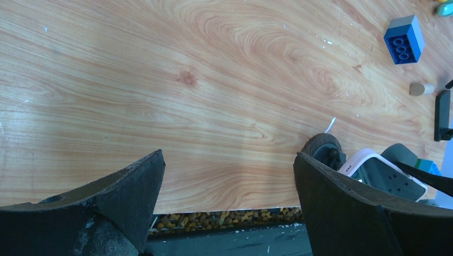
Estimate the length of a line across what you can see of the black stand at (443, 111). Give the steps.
Real size ~ 12.0 cm
Opposite edges: (443, 90), (443, 140)
Size in the image = 140 - 90 = 50 px
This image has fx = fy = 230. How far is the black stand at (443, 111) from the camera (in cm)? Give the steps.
Distance = focal length * real size / size in the image = 230 * 12.0 / 50 = 55.2 cm
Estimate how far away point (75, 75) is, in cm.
14.8
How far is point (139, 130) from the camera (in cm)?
17.4
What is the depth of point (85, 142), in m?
0.16
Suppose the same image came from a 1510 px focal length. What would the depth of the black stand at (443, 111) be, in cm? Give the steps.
Distance = focal length * real size / size in the image = 1510 * 12.0 / 50 = 362.4 cm
